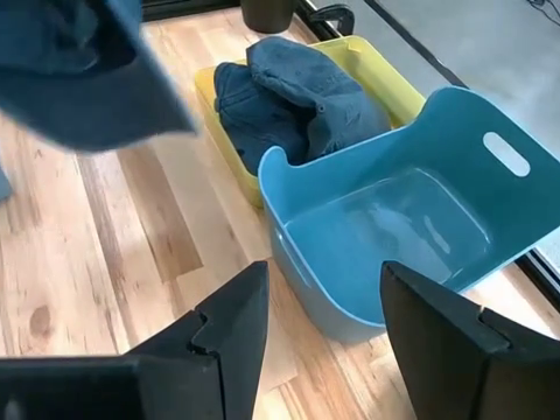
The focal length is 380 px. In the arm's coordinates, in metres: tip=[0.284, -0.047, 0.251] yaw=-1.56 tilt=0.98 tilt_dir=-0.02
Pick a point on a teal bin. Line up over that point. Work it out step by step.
Teal bin: at (417, 222)
Going straight down, the gripper lands at: (292, 410)
Gap right in the image: about 0.145 m
Gap up in the image: about 0.201 m
Image right, in the arm's axes = (cos(yaw), sin(yaw)) = (cos(-1.56), sin(-1.56)) = (0.011, -1.000)
Image up, in the arm's axes = (-sin(yaw), cos(yaw)) = (1.000, 0.011)
Move = gap right * image right + gap up * image up = 0.145 * (0.011, -1.000) + 0.201 * (1.000, 0.011) = (0.203, -0.143) m
Goal = tip + move = (0.284, -0.047) + (0.203, -0.143) = (0.487, -0.190) m
Length of the move = sqrt(0.203^2 + (-0.143)^2) = 0.248 m
Lined up to begin with (within 0.02 m)? 0.248 >= 0.02, so no
